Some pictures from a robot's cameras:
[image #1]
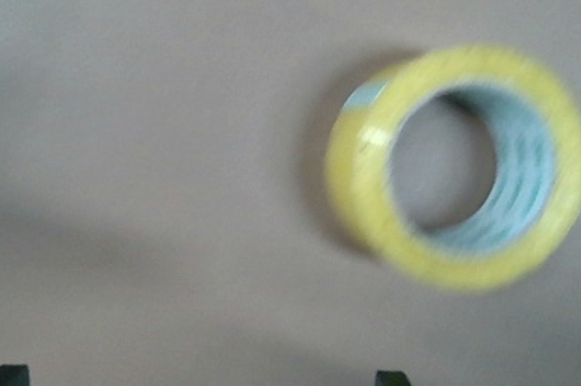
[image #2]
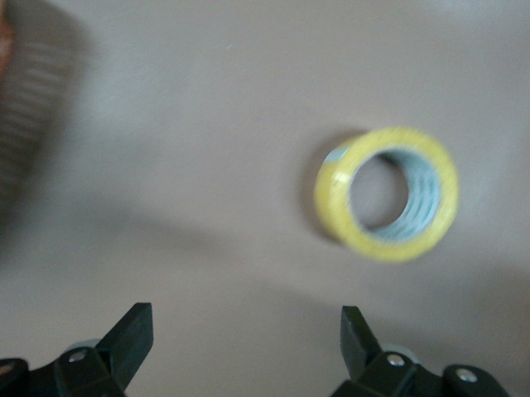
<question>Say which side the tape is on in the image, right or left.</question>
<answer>Right</answer>
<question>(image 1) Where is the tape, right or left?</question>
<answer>Right</answer>
